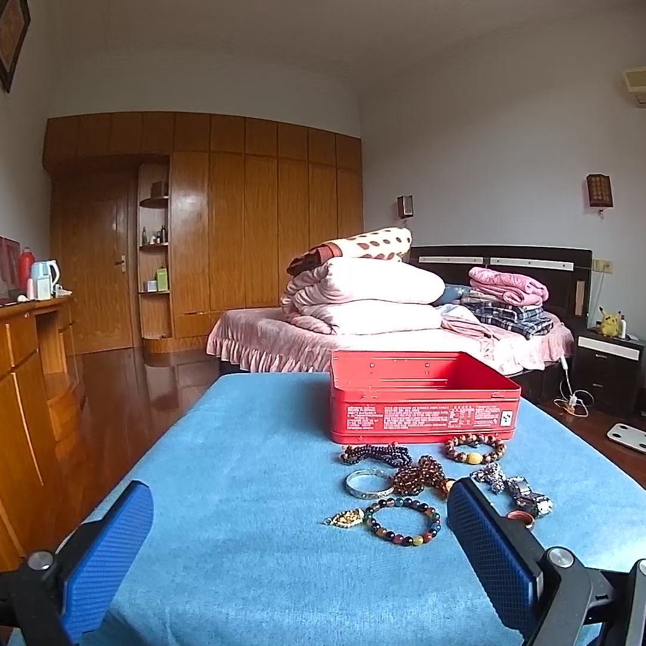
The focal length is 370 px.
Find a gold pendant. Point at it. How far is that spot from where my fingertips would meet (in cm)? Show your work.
Where the fingertips would meet: pixel (300, 472), depth ≈ 13.1 cm
Gold pendant: pixel (348, 518), depth ≈ 28.6 cm
Ahead = object depth − fingertip depth = 28.6 − 13.1 = 15.5 cm
Right of the fingertips ≈ 4.0 cm
Down from the fingertips ≈ 8.2 cm
Distance = √(ahead² + right² + down²) = √(15.5² + 4.0² + 8.2²) = 18.0 cm
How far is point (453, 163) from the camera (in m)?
2.80
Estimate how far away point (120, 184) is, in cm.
319.4
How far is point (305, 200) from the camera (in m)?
3.73
